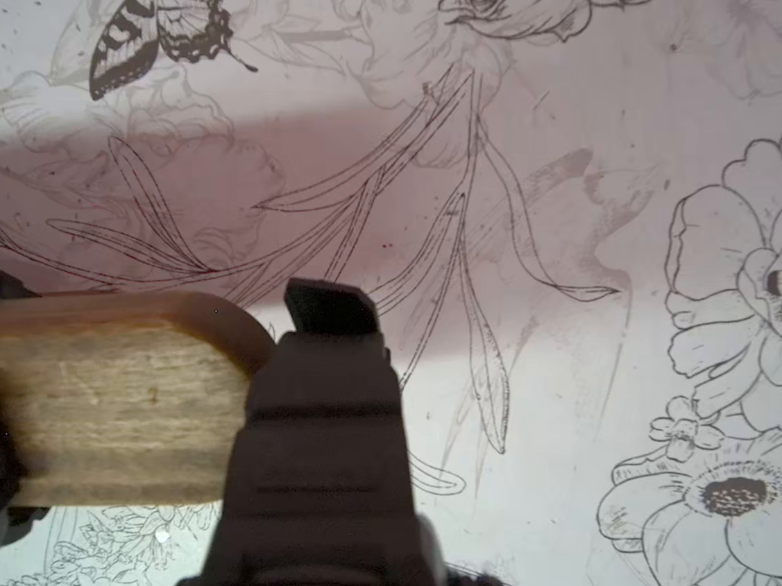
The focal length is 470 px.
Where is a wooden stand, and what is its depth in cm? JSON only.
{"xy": [119, 375], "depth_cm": 10.7}
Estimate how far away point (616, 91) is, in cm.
16.8
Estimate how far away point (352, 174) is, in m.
0.180
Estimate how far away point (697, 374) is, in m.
0.176
